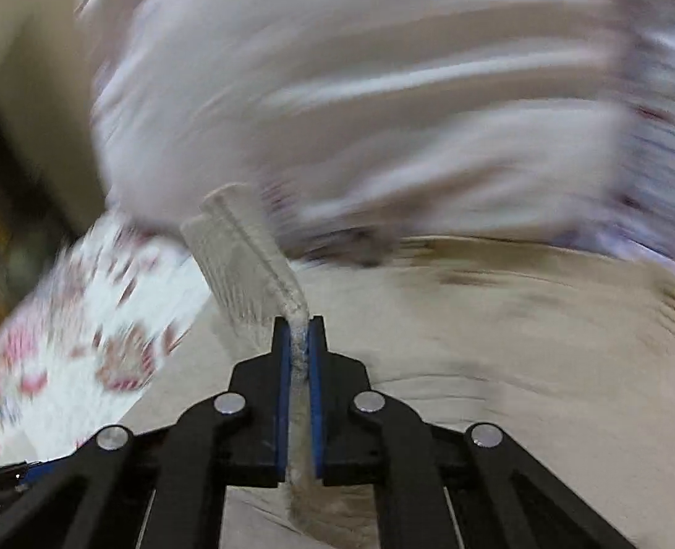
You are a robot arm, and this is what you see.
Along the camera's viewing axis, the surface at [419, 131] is 8 inches out.
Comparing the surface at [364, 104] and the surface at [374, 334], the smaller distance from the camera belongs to the surface at [364, 104].
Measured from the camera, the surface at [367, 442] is 3 inches away.
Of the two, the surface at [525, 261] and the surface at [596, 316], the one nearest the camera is the surface at [596, 316].
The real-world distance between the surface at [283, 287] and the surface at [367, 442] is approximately 3 inches.
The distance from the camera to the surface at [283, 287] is 5 inches.
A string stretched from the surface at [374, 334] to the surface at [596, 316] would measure 6 inches.
